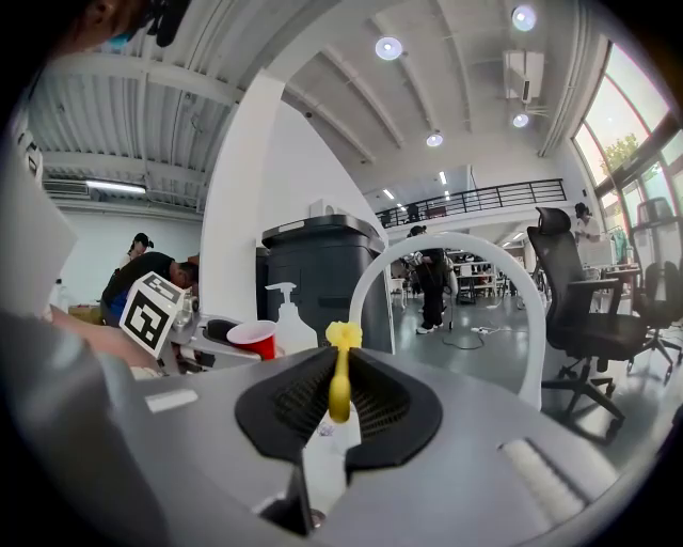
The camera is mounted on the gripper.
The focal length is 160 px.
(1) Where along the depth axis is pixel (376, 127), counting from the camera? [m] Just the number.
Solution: 4.34
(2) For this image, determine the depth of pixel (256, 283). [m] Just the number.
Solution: 0.74
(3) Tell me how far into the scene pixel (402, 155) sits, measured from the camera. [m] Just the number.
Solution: 4.87
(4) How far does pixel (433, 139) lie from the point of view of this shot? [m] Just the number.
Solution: 3.62
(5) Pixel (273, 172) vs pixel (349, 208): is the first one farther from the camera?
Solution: No.
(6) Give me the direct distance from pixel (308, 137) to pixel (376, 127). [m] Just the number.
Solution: 3.69
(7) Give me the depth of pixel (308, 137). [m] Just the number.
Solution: 2.22
